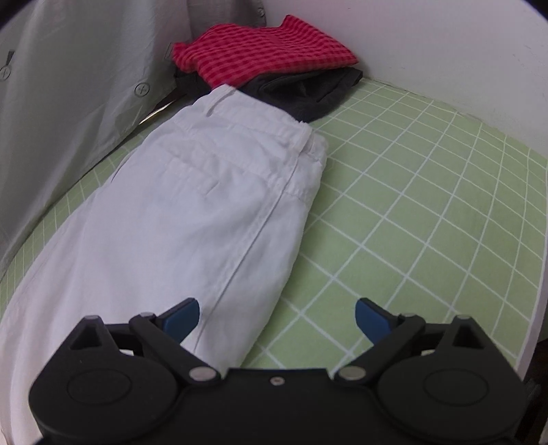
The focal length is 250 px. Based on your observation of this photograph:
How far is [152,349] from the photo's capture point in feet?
0.21

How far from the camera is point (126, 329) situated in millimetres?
77

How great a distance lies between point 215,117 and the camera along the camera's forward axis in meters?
0.25

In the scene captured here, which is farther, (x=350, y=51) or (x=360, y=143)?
(x=350, y=51)

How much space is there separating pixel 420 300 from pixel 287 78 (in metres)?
0.30

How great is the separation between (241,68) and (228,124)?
10.7 centimetres

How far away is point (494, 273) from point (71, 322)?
0.41 m

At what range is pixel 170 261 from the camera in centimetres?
19.1

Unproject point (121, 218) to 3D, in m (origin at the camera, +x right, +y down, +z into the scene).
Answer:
(-0.168, -0.020, 0.234)

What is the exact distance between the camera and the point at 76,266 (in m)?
0.22

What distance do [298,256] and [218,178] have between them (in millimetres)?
95

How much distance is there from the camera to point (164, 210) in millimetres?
216

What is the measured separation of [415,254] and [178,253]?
19.3cm

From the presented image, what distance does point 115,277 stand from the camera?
0.20m

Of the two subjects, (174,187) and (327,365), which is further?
(174,187)

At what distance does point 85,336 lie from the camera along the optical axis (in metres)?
0.07

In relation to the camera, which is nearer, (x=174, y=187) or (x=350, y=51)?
(x=174, y=187)

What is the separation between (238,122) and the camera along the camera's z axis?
9.58 inches

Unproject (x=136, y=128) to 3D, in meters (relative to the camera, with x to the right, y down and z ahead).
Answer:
(-0.296, -0.226, 0.434)

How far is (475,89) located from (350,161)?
0.855 feet

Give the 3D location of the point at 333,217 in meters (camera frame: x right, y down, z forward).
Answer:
(0.049, -0.019, 0.228)

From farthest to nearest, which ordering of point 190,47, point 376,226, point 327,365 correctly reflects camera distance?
point 190,47 > point 376,226 > point 327,365

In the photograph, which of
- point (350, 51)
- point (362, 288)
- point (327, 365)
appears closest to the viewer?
point (327, 365)
